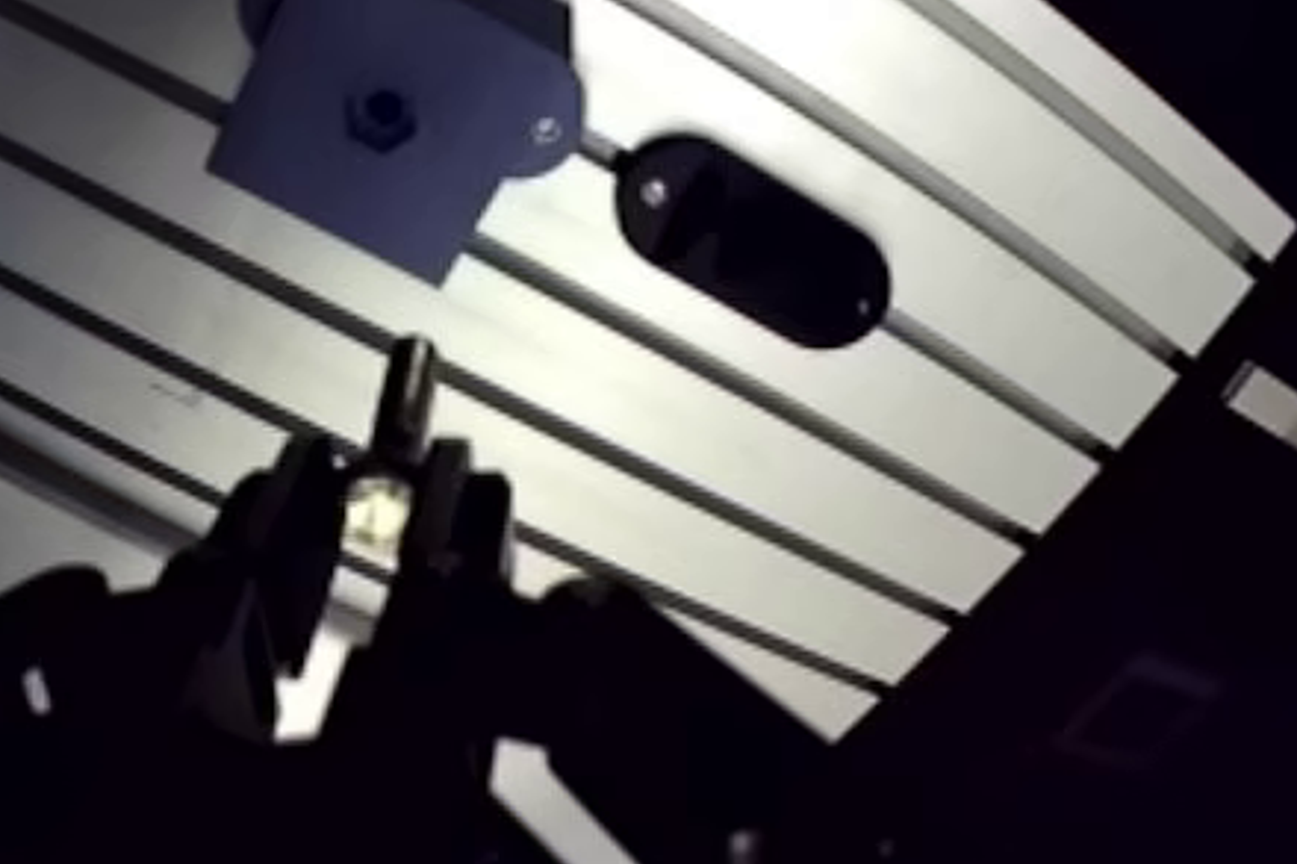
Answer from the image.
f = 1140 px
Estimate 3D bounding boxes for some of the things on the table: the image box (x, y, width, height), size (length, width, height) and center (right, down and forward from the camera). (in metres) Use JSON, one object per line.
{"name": "black plastic part", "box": [616, 136, 274, 212], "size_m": [0.099, 0.043, 0.018], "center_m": [0.035, -0.063, 0.371]}

